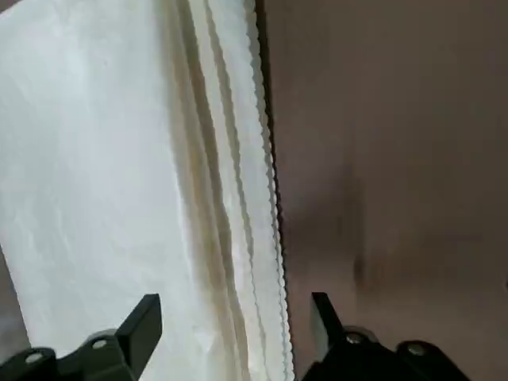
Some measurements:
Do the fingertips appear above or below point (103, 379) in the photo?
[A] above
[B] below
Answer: A
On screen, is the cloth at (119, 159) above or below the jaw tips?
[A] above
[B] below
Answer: A
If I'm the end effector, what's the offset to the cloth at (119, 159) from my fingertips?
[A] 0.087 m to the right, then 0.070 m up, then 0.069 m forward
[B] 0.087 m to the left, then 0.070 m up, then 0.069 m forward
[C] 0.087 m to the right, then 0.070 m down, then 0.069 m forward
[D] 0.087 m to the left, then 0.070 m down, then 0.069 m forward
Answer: B
